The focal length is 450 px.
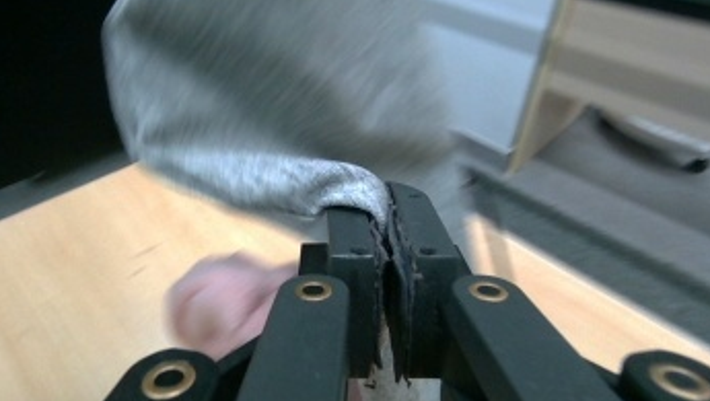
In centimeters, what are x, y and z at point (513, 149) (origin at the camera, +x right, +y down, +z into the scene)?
(51.9, -17.0, 148.8)

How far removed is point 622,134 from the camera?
1.73m

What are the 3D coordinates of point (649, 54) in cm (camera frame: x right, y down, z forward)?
(72.9, -36.3, 112.9)

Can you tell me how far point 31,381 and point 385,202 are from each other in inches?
14.61

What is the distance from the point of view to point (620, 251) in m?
1.27

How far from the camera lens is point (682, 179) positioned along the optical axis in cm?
151.9

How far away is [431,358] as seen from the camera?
8.2 cm

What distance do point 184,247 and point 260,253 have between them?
0.08 meters

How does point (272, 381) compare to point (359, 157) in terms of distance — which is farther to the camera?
point (359, 157)

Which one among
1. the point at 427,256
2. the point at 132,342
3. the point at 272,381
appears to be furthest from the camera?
the point at 132,342

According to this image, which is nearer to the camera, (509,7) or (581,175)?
(509,7)

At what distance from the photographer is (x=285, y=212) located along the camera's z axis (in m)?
0.12

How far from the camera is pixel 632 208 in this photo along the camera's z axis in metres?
1.41

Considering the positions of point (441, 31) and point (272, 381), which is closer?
point (272, 381)

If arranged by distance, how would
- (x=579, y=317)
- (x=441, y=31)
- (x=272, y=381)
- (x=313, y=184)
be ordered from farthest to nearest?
(x=441, y=31)
(x=579, y=317)
(x=313, y=184)
(x=272, y=381)

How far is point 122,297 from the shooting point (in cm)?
39.4

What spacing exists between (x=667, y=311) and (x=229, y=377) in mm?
1341

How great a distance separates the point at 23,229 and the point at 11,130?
3.253ft

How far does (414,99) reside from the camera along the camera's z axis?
0.13m

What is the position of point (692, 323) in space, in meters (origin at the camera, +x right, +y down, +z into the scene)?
(0.803, 0.294, 1.101)

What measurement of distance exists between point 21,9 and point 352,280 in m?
1.34

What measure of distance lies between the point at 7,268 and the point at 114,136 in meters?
1.17

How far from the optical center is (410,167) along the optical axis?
0.14 m
